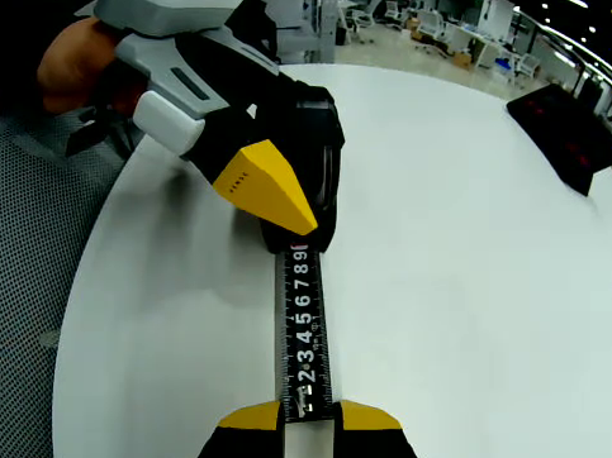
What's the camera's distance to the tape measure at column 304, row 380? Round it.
Around 0.12 m.
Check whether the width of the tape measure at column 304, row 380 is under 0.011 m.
No.
